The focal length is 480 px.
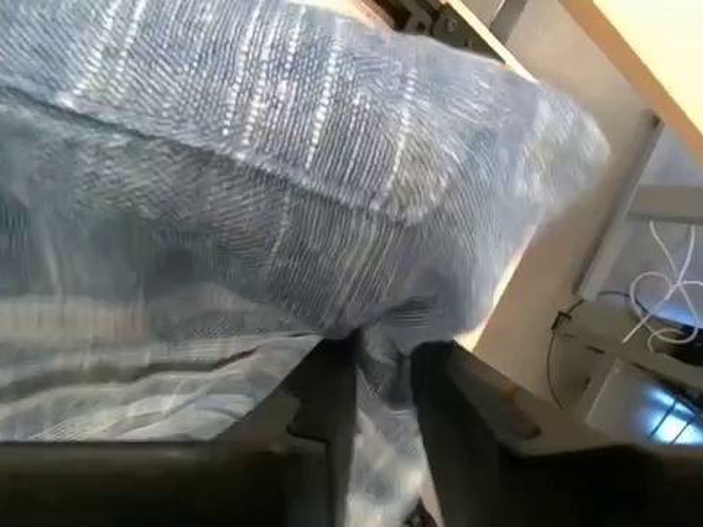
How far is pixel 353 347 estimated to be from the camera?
0.096m

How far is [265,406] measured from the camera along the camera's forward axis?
0.067 metres

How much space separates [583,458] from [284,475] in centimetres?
2.8

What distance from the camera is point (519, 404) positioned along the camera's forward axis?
6.8 centimetres

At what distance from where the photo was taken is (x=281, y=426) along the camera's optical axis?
0.061m

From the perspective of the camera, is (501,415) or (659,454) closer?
(659,454)

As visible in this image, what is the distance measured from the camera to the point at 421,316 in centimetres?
9.4

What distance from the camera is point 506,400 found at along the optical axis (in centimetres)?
6.9

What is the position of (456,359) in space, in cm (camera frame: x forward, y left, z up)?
(8.5, -1.8, -1.7)

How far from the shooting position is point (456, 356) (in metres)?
0.085

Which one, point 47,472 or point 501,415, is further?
point 501,415

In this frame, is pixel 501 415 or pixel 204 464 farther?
pixel 501 415

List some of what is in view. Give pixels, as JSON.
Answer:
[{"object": "blue-grey garment", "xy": [381, 334]}]

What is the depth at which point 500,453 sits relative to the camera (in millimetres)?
59

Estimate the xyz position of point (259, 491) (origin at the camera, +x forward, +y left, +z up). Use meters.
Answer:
(0.035, 0.007, -0.017)
